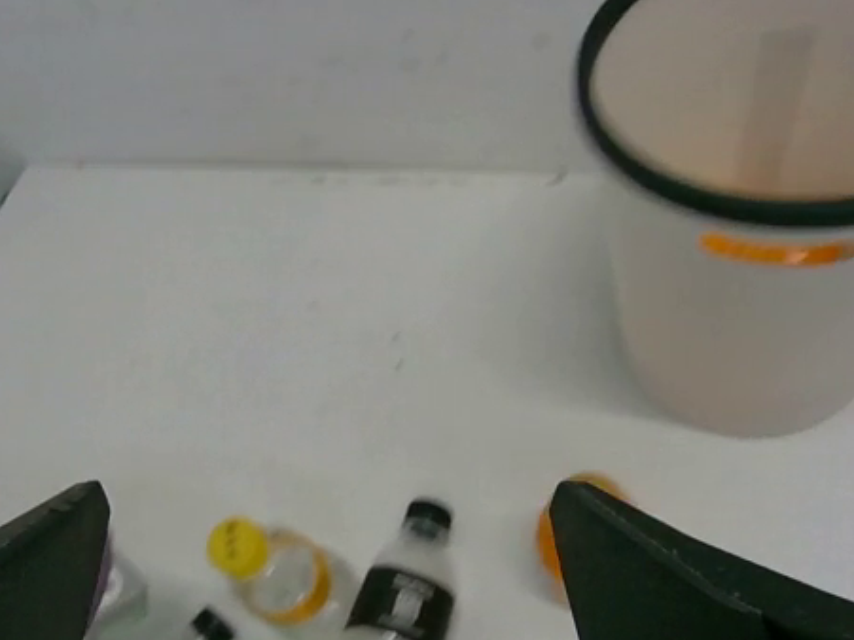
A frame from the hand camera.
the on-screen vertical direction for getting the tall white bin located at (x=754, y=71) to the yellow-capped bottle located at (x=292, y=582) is down
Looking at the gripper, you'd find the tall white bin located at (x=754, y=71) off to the right in this shot.
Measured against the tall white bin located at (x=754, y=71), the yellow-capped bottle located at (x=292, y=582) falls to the left in the image.
